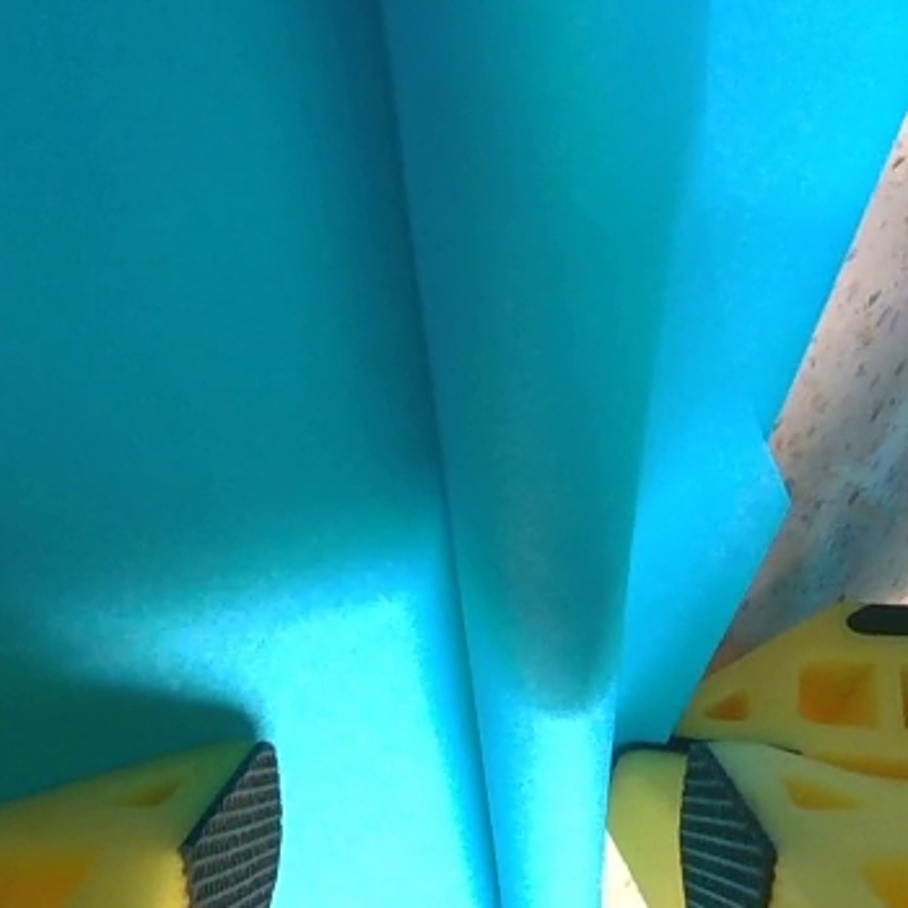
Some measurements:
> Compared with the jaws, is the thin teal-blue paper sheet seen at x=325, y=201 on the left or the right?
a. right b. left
b
